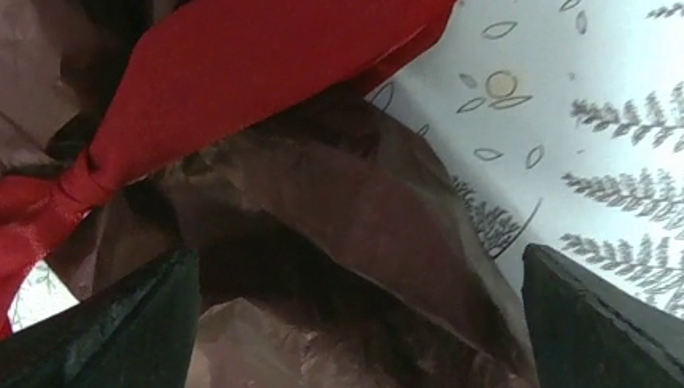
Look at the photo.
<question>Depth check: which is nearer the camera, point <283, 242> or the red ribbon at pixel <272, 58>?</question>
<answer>The red ribbon at pixel <272, 58> is in front.</answer>
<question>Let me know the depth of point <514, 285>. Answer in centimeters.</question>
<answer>19.6 cm.</answer>
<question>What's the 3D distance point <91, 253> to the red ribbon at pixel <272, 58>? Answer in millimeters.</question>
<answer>Roughly 63 mm.</answer>
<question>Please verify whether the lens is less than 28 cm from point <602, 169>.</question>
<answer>Yes.</answer>
